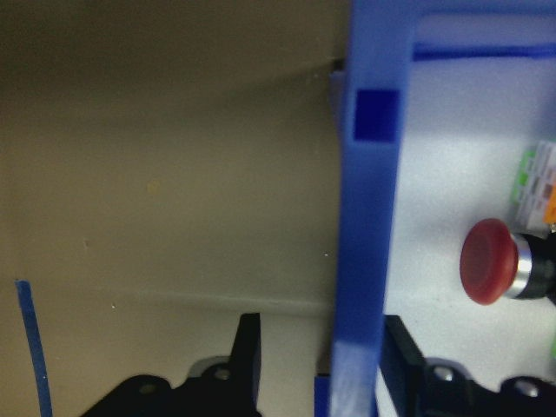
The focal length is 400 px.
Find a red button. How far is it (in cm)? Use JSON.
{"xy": [489, 252], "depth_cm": 17.1}
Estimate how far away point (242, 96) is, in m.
0.214
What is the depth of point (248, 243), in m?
0.240
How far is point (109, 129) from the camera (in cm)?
22.6
